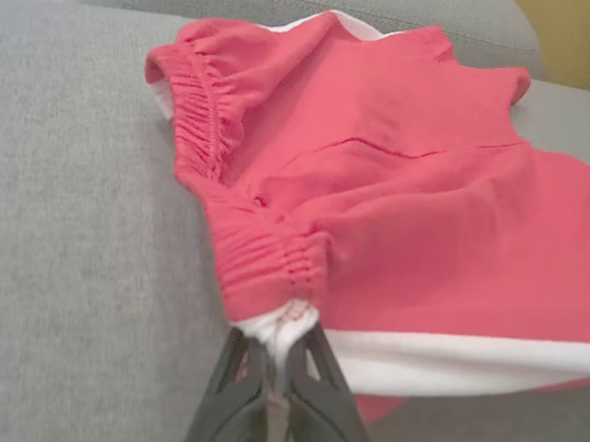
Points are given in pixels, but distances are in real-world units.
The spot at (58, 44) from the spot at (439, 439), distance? 27.3 cm
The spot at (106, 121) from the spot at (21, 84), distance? 4.8 cm
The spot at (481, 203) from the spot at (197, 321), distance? 13.4 cm
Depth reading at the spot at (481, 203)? 21.5 cm
